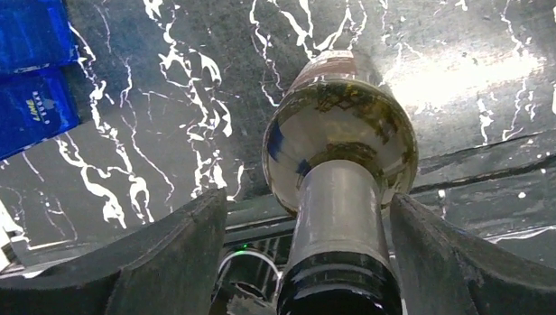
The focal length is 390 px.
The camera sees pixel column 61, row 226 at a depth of 45.2 cm.
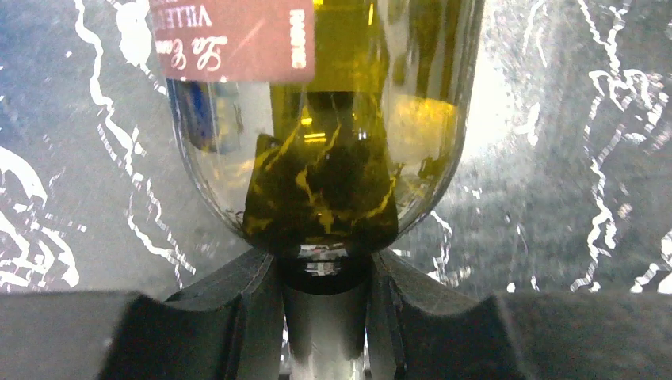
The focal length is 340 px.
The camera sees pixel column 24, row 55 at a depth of 13.2 cm.
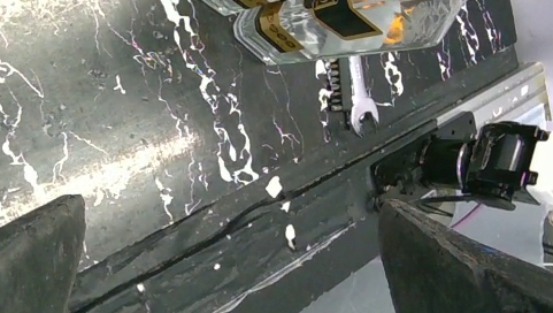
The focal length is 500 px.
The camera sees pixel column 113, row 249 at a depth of 41.4 cm.
